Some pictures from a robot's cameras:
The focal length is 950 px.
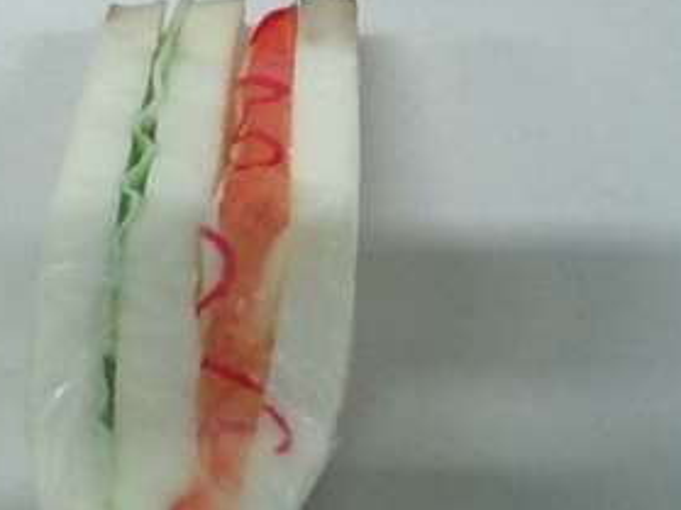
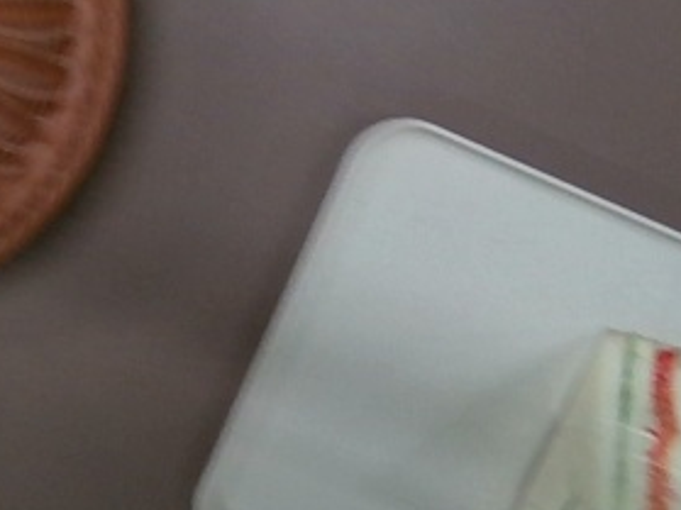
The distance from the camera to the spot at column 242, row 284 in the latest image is 51.2 centimeters.
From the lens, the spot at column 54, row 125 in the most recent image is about 45.9 centimeters away.
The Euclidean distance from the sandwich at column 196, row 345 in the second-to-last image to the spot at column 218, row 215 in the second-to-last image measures 2.1 centimeters.
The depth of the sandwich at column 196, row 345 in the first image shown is 13.1 centimeters.
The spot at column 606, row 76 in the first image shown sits 20.9 centimeters from the camera.
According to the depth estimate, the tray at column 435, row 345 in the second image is 51.5 centimeters from the camera.
